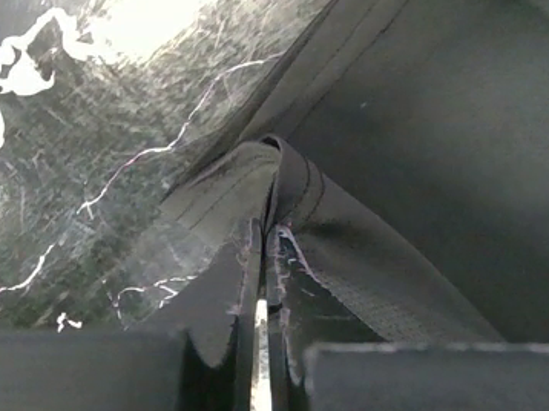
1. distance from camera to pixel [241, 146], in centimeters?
21.5
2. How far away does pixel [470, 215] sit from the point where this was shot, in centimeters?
21.2
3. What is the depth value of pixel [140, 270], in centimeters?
25.9
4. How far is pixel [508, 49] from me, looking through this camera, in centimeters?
18.2
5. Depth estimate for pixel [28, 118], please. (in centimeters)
23.2
